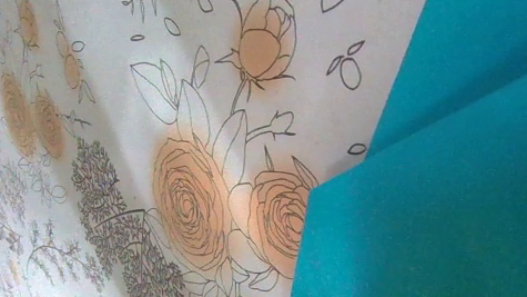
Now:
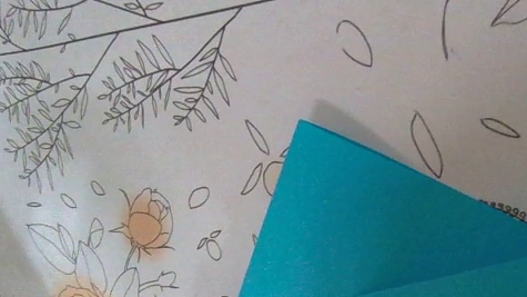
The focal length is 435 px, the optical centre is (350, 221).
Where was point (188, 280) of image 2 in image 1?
[309, 123]
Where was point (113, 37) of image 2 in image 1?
out of view
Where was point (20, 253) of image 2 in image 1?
[124, 101]
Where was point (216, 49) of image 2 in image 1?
out of view
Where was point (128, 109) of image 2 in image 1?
out of view
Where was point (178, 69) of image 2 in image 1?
out of view
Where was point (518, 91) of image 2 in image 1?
out of view
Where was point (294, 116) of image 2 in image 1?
out of view
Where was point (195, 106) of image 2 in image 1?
out of view
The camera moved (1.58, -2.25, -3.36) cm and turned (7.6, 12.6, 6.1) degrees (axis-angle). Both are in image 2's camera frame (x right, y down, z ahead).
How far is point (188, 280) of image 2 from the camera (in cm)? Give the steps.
In image 1: (309, 123)
Lens distortion: small
Without the rotation = (309, 123) rotated by (-7.6, -12.6, -6.1) degrees = (203, 189)
Shift in y = 189 − 280 = -91 px
Pixels from centre = 189 − 221 = -32 px
Depth = (focal length × move down − pixels from centre × move ahead) ÷ shift = (435 × (-2.25) − (-32) × (-3.36)) ÷ (-91) = (-978.75 − 107.52) ÷ (-91) = -1086.27 ÷ (-91) = 11.9 cm
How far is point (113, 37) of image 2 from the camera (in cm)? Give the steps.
In image 1: out of view, so can't triangulate
Depth by eye ≈ 11.3 cm
